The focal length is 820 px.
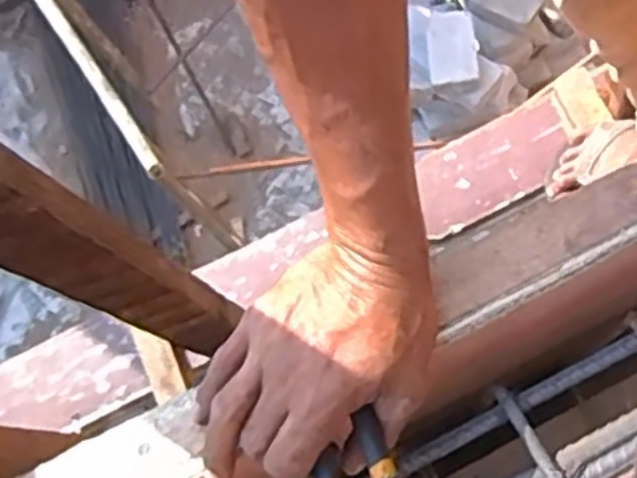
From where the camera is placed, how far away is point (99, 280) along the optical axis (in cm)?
85.3

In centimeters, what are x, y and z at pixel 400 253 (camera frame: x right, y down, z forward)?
(4.4, 0.8, 42.6)

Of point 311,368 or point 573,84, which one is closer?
point 311,368

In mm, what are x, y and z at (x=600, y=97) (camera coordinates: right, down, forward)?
(386, -194, 1077)

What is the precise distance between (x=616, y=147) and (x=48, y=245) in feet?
2.21

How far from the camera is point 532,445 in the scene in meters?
0.47

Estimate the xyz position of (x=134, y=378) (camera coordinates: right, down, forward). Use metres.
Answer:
(-0.408, 0.320, 1.955)

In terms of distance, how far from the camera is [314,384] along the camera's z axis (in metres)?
0.42

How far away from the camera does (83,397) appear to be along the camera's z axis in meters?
1.93

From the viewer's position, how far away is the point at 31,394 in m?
1.92

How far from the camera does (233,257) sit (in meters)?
1.96

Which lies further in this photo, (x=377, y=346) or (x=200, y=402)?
(x=200, y=402)

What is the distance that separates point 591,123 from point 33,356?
140.3cm

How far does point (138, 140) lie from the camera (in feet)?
7.19

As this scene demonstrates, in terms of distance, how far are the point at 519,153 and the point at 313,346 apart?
1600 millimetres

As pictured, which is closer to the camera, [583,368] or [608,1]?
[583,368]

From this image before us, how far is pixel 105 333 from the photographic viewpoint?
1.99 meters

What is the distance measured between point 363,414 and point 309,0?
0.708 ft

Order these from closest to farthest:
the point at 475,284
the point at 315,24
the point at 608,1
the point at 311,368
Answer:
the point at 315,24
the point at 311,368
the point at 475,284
the point at 608,1

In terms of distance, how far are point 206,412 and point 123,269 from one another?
0.42 m

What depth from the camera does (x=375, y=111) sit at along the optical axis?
0.39 m

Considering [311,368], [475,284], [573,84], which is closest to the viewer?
[311,368]
